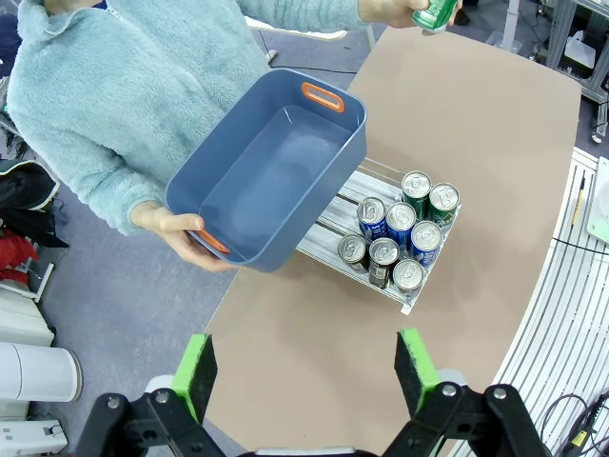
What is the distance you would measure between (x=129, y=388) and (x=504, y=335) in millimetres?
2016

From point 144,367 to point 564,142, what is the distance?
219.0 centimetres

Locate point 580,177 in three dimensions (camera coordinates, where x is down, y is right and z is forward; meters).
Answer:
(-0.146, 0.756, 0.719)

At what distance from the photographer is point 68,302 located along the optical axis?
6.863 feet

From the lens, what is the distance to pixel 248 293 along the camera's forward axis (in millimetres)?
754

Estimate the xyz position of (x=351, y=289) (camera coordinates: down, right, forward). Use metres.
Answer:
(0.121, 0.092, 0.691)

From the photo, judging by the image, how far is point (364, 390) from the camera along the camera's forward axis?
2.041ft

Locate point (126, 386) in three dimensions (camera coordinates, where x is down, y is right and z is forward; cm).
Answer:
(95.4, -111.0, 174.7)

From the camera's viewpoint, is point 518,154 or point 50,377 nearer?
point 518,154

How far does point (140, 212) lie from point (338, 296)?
0.42m

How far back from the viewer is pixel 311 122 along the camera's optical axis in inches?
22.56

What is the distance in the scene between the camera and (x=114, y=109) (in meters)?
0.50

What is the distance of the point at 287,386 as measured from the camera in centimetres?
66.7

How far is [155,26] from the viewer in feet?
1.61

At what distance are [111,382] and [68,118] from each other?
194.4 cm

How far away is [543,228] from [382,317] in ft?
1.31

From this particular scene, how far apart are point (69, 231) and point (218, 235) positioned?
251.3 cm

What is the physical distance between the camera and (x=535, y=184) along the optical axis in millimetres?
636

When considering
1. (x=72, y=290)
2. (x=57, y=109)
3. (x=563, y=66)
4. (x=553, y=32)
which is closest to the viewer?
(x=57, y=109)

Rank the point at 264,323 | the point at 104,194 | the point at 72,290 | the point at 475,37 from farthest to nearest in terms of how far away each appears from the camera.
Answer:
the point at 72,290
the point at 475,37
the point at 264,323
the point at 104,194

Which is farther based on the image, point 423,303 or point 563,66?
point 563,66

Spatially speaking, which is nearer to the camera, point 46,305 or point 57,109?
point 57,109

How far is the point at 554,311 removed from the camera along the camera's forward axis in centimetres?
65.5
